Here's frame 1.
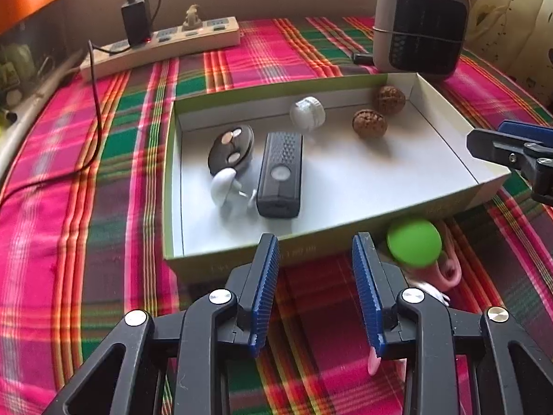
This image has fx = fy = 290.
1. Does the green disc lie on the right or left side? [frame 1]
right
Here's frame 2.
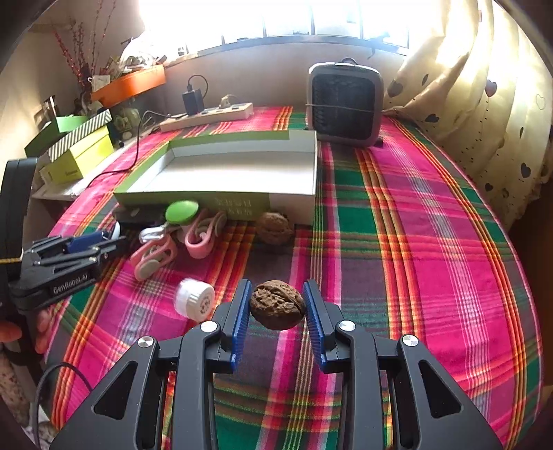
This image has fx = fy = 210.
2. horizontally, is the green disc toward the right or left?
left
